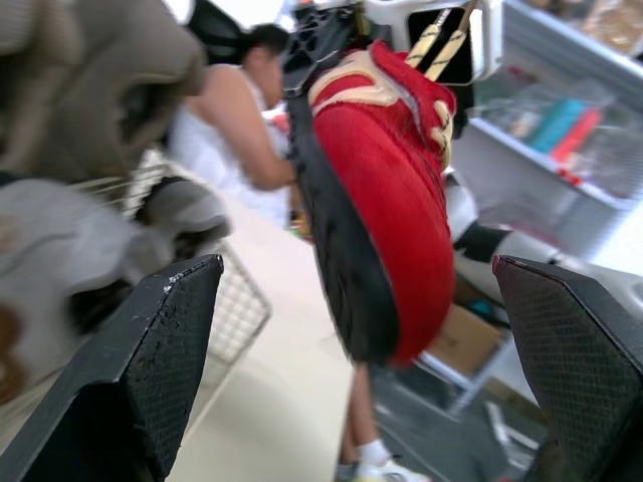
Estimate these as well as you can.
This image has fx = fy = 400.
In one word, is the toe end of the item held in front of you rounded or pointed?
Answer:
Rounded
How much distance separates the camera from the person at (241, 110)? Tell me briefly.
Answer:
The person at (241, 110) sits about 103.4 cm away.
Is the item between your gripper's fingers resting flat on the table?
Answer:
No, it's held up.
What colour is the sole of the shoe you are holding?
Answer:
Black
